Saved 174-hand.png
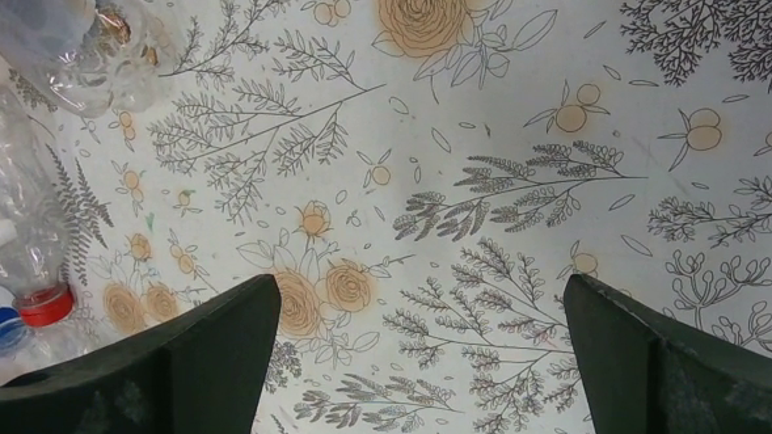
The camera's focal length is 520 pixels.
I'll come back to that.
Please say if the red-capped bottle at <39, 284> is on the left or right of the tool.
Left.

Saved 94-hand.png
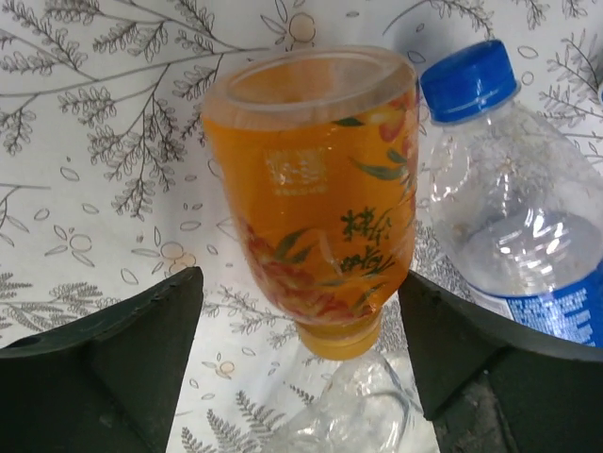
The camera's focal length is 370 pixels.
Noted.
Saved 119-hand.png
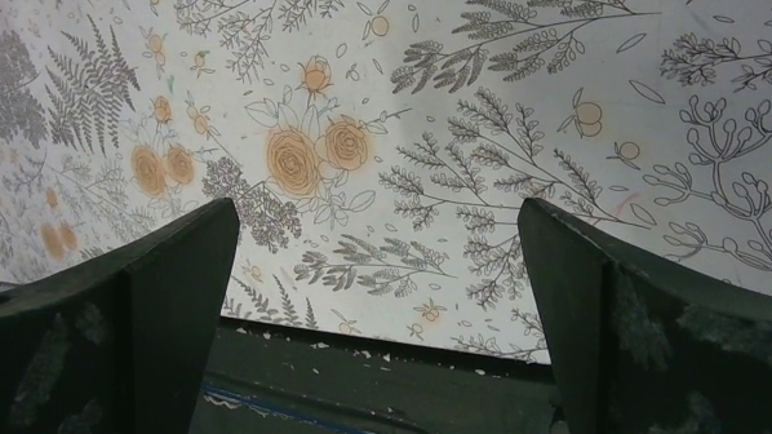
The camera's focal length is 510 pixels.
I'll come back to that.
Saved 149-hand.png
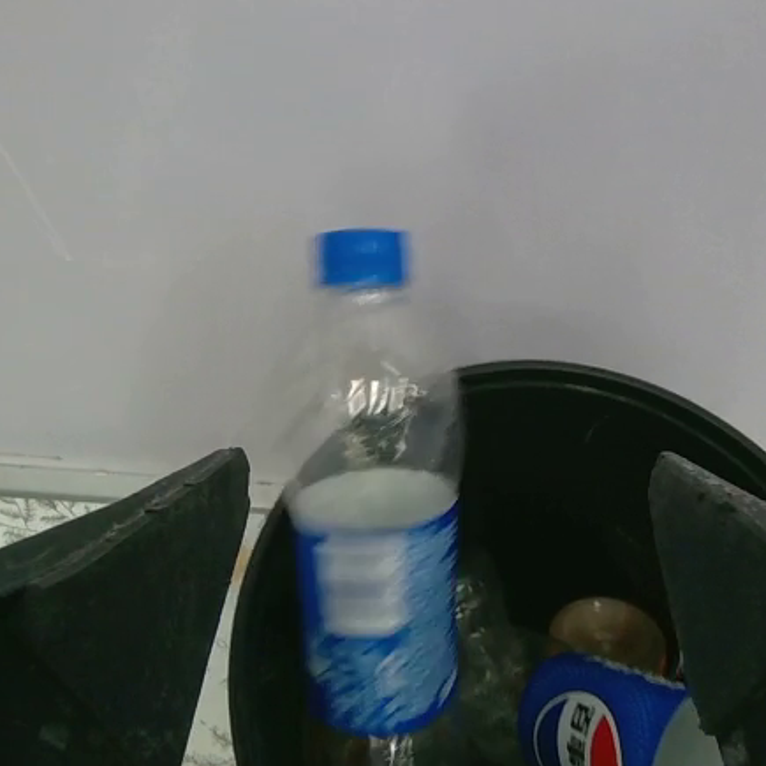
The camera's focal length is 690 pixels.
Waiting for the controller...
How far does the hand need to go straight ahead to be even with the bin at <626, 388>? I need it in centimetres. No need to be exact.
11 centimetres.

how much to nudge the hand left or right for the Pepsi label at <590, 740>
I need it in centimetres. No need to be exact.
Right 5 centimetres.

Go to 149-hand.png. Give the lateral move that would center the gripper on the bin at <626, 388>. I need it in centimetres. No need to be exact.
Right 8 centimetres.

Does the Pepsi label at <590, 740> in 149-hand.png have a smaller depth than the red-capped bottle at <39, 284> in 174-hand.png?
Yes.

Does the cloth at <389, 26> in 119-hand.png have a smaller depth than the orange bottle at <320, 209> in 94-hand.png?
No.

